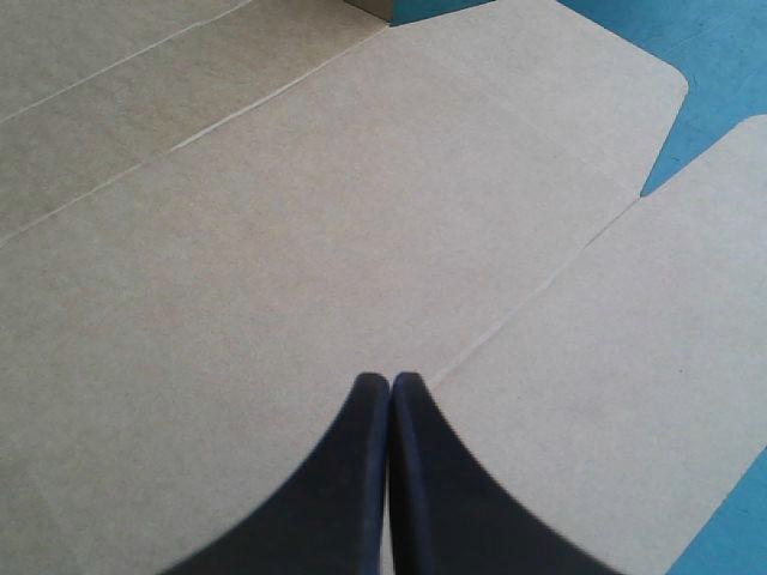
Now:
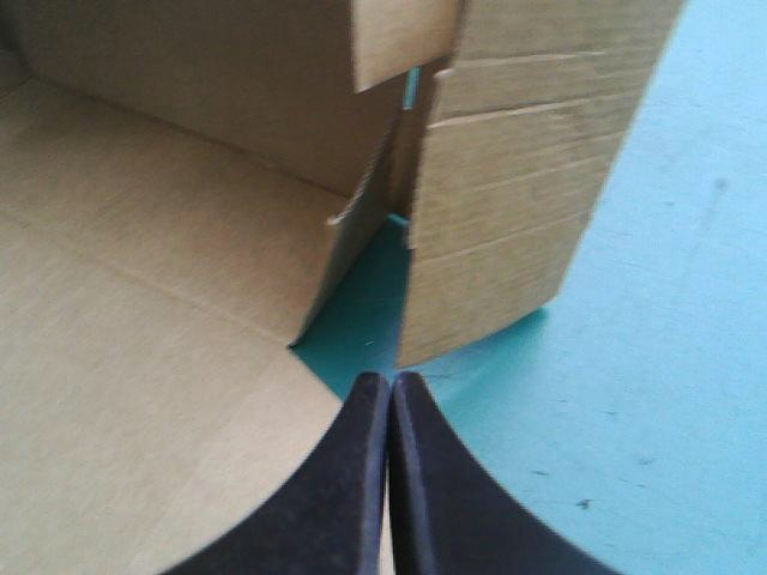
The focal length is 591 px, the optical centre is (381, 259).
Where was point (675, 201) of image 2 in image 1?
out of view
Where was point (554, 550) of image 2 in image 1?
on the gripper
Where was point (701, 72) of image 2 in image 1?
out of view
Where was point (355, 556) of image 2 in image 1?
on the gripper
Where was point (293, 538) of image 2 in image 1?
on the gripper
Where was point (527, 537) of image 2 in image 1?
on the gripper
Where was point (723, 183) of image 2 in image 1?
out of view
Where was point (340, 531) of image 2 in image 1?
on the gripper
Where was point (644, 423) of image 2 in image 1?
out of view
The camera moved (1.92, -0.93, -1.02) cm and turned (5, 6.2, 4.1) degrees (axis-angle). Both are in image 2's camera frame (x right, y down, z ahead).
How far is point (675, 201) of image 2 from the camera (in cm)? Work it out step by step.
In image 1: out of view, so can't triangulate
Depth: about 34.1 cm
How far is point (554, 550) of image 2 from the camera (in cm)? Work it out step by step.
In image 1: it moves with the camera, so can't triangulate
Depth: about 6.4 cm
